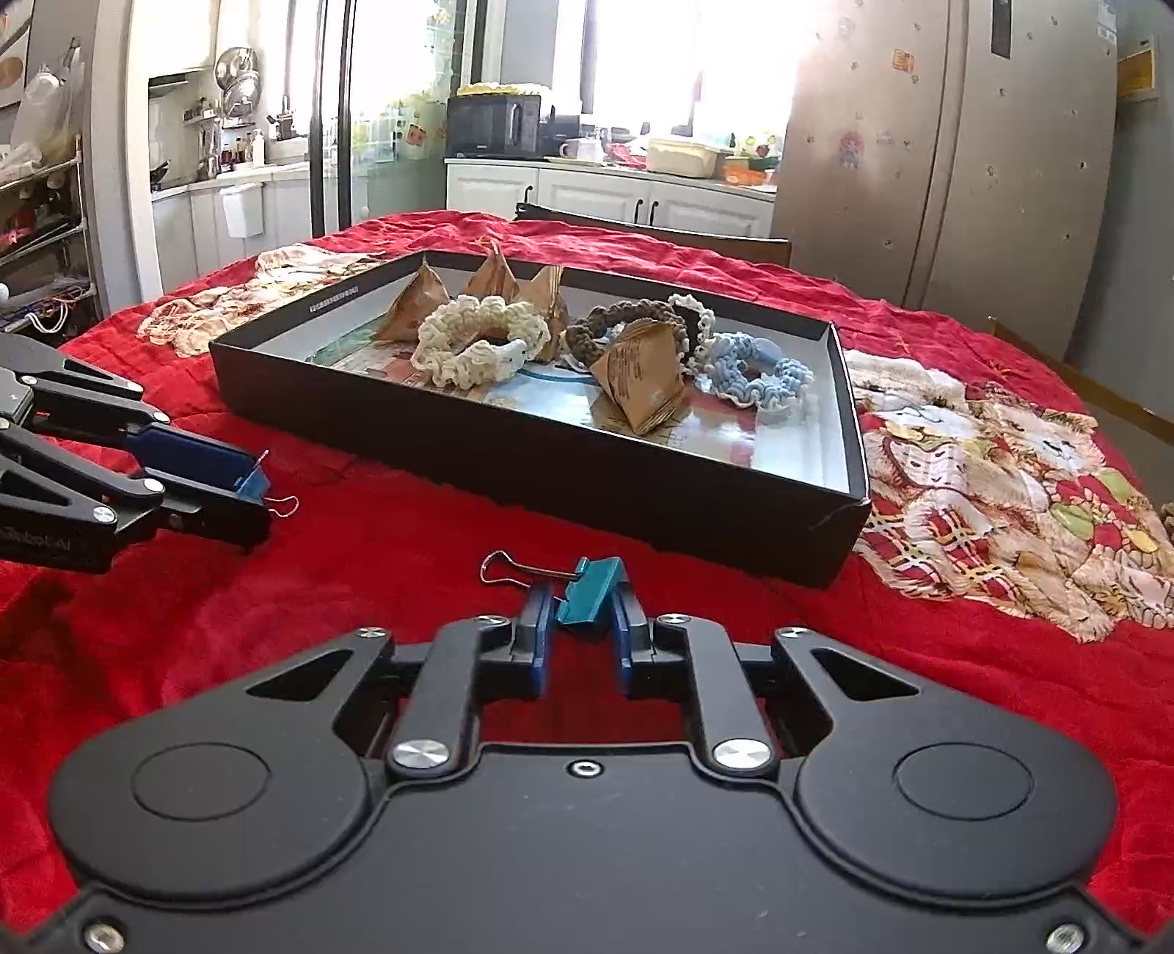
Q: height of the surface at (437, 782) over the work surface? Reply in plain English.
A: The surface at (437, 782) is 7.8cm above the work surface.
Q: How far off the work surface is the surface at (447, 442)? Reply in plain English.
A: Relative to the work surface, the height of the surface at (447, 442) is 2.0cm.
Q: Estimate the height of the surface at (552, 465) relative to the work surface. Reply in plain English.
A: The surface at (552, 465) is 2.3cm above the work surface.
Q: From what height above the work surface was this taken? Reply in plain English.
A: The camera is 13.7cm above the work surface.
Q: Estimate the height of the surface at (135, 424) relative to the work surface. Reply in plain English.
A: Relative to the work surface, the height of the surface at (135, 424) is 4.4cm.
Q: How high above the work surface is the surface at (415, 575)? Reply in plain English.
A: The surface at (415, 575) is 0.0cm above the work surface.
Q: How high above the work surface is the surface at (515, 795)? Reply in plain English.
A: Measured up from the work surface, the surface at (515, 795) is at 7.9cm.
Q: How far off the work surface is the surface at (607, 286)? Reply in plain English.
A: Measured up from the work surface, the surface at (607, 286) is at 2.6cm.
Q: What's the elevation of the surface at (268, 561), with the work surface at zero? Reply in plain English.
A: The surface at (268, 561) is 0.0cm above the work surface.
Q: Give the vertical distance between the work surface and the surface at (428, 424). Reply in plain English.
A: The surface at (428, 424) is 2.6cm above the work surface.
